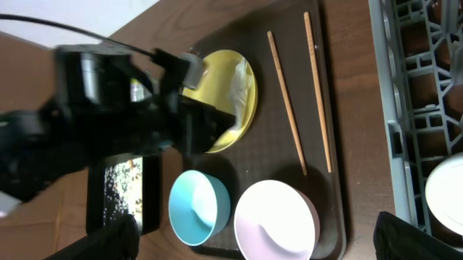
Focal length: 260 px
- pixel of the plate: (218, 82)
